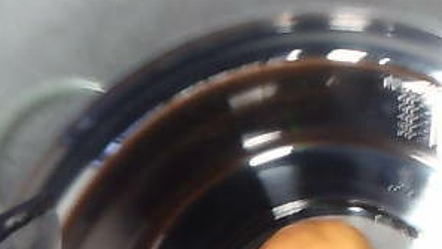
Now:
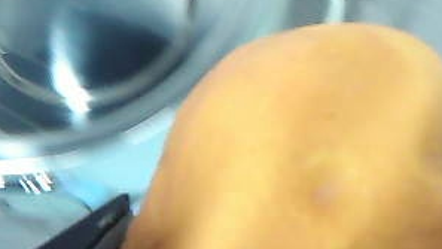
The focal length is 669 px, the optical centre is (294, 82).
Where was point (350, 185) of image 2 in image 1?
moved
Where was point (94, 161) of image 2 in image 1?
out of view
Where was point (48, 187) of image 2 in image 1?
out of view
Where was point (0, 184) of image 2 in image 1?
out of view
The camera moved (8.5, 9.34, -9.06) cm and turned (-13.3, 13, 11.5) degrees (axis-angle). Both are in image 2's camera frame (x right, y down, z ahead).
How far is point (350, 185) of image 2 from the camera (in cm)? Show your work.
Match in image 1: it moved, so can't triangulate
Estimated depth ≈ 8.4 cm
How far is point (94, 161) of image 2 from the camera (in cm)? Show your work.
Match in image 1: out of view, so can't triangulate
Estimated depth ≈ 30.0 cm
